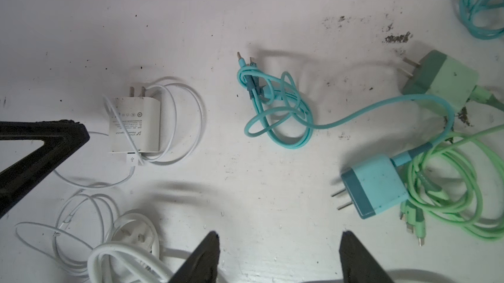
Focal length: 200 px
Input: Seen from the wrist camera, if the mint charger @ (443, 82) were carried over to a box held by the gripper, which way would the mint charger @ (443, 82) move, right or left?
Output: Left
Input: If the blue charger @ (373, 187) switched sides relative to the gripper, would it end up on the camera's left?
Output: Yes
Input: To slide the blue charger @ (373, 187) away from the centre of the photo, which side of it should I push, left or right?
Output: Left
Input: If you crop this photo a little at a time from the top edge, which of the mint charger @ (443, 82) or the blue charger @ (373, 187) gets cut off first?
Output: The mint charger
